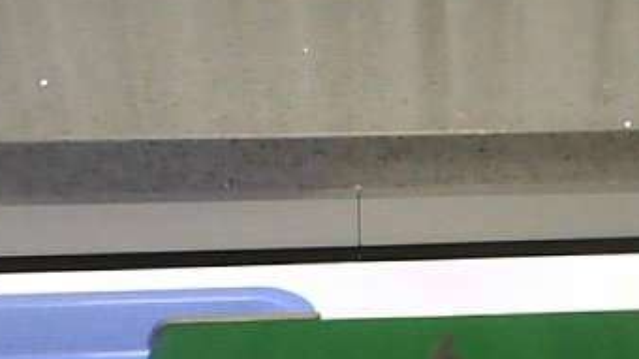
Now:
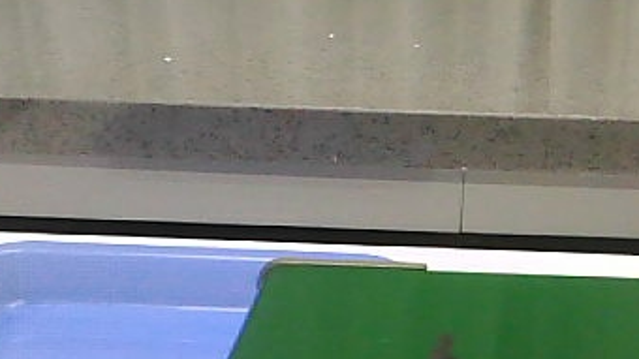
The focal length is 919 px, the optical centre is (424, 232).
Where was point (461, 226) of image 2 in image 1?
[356, 242]
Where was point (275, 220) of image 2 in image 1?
[169, 247]
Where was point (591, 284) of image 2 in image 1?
[480, 322]
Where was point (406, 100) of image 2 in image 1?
[295, 120]
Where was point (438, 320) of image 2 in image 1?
out of view
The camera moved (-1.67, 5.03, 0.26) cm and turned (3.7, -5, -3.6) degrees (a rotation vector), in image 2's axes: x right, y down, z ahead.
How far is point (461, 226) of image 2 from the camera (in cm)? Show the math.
Match in image 1: (356, 242)
Lens distortion: small
With the camera's turn undone = (356, 242) rotated by (-3.7, 5, 3.6) degrees = (434, 300)
Parallax in y = 300 - 226 = 74 px
Pixels from centre = 300 - 232 = 68 px
Depth = (focal length × move down - pixels from centre × move ahead) / parallax = (919 × 5.03 - 68 × 0.26) / 74 = (4622.57 - 17.68) / 74 = 4604.89 / 74 = 62.2 cm
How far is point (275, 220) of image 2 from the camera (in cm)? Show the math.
Match in image 1: (169, 247)
Lens distortion: small
With the camera's turn undone = (169, 247) rotated by (-3.7, 5, 3.6) degrees = (251, 292)
Parallax in y = 292 - 220 = 72 px
Pixels from centre = 292 - 232 = 60 px
Depth = (focal length × move down - pixels from centre × move ahead) / parallax = (919 × 5.03 - 60 × 0.26) / 72 = (4622.57 - 15.6) / 72 = 4606.97 / 72 = 64.0 cm
